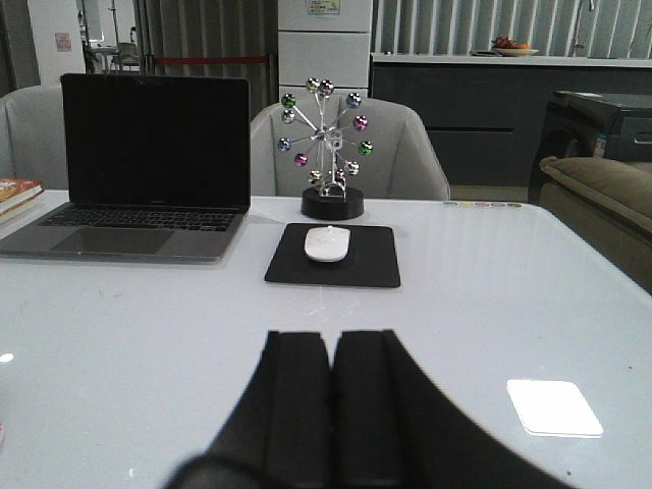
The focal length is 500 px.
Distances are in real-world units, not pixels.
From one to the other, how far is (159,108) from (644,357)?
71.3 centimetres

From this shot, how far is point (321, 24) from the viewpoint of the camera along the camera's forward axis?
3.02m

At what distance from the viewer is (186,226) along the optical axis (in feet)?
2.40

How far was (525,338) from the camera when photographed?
0.49m

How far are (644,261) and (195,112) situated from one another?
1024mm

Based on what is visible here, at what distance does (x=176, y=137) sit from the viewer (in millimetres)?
803

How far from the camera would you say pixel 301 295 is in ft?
1.84

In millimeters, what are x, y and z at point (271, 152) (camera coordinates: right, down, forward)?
(-107, -168, 1045)

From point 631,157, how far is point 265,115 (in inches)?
48.82

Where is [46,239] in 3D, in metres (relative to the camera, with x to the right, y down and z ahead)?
(-0.369, 0.010, 0.676)

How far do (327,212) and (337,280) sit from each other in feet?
0.73

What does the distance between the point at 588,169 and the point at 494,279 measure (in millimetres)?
1033

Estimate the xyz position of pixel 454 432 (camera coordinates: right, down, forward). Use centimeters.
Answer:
(2.1, 3.2, 8.1)

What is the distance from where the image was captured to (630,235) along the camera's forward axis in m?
1.20

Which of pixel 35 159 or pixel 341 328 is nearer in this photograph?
pixel 341 328

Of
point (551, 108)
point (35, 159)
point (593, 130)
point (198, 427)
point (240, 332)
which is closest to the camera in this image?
point (198, 427)

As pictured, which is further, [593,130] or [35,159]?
[593,130]

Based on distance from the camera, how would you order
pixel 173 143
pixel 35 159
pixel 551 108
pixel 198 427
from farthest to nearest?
pixel 551 108
pixel 35 159
pixel 173 143
pixel 198 427

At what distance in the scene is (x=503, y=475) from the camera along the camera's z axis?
2.83 inches

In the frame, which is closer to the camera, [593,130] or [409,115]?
[409,115]

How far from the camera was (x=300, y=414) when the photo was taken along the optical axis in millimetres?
88

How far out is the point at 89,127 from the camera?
0.81 metres

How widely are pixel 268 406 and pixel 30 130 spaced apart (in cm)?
128.7
